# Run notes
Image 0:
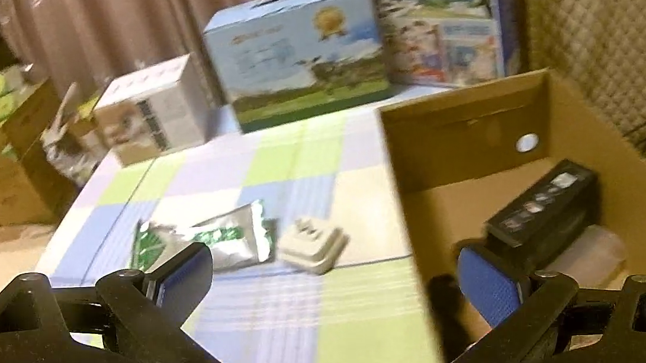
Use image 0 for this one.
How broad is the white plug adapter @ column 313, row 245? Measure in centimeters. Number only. 6.9
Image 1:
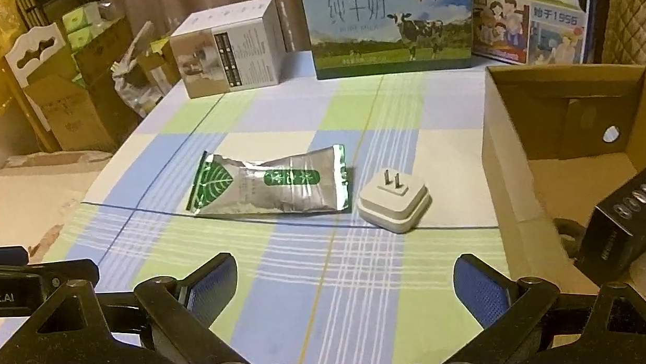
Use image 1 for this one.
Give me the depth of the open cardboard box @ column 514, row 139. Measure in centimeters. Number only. 28.6
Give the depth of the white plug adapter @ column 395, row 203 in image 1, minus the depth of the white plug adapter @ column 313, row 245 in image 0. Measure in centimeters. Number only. -8.9
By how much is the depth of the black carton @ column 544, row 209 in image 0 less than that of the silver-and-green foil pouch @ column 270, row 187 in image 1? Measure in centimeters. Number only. 6.4
